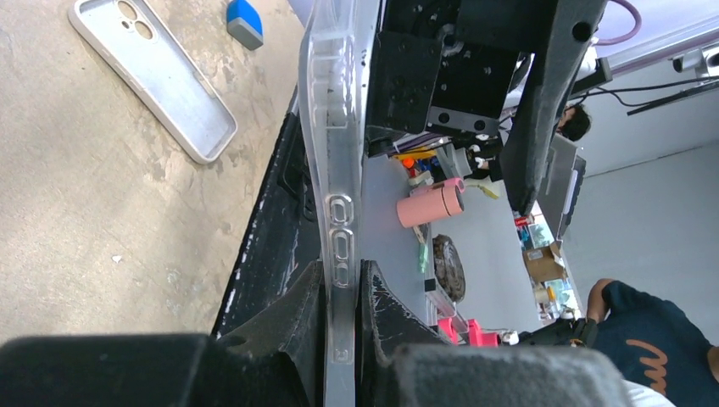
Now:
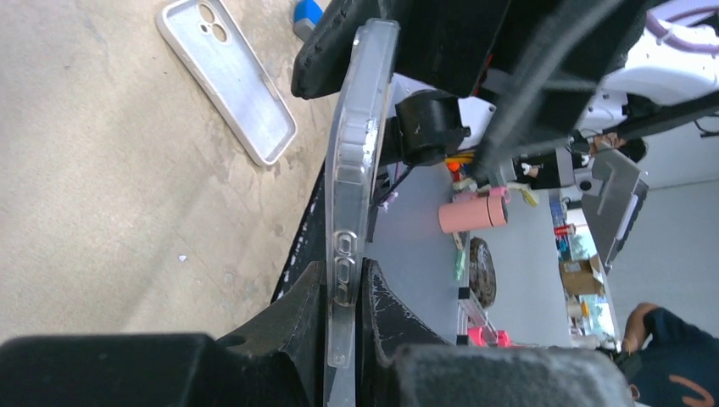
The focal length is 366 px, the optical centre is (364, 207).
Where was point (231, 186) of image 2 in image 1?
[169, 184]
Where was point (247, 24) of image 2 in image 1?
[174, 22]
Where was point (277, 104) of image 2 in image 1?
[214, 102]
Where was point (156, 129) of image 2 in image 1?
[77, 126]
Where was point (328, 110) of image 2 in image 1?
[272, 110]
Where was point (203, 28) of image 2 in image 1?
[125, 24]
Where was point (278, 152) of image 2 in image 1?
[219, 149]
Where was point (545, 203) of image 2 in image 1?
[503, 197]
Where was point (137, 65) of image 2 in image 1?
[49, 60]
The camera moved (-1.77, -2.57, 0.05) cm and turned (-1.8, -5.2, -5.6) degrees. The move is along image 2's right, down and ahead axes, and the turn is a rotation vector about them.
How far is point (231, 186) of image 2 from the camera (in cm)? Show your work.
Match in image 1: (169, 184)
Lens distortion: small
Corrected for the turn = (169, 184) rotated by (1.8, 5.2, 5.6) degrees = (213, 157)
Parallax in y = 157 - 186 = -29 px
Pixels from centre = 157 - 207 = -50 px
Depth = (focal length * move down - pixels from centre * move ahead) / parallax = (366 * (-2.57) - (-50) * 0.05) / (-29) = (-940.62 - (-2.5)) / (-29) = -938.12 / (-29) = 32.3 cm
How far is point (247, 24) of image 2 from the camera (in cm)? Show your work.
Match in image 1: (174, 22)
Lens distortion: small
Corrected for the turn = (174, 22) rotated by (1.8, 5.2, 5.6) degrees = (230, -1)
Parallax in y = -1 - 24 = -25 px
Pixels from centre = -1 - 207 = -208 px
Depth = (focal length * move down - pixels from centre * move ahead) / parallax = (366 * (-2.57) - (-208) * 0.05) / (-25) = (-940.62 - (-10.4)) / (-25) = -930.22 / (-25) = 37.2 cm
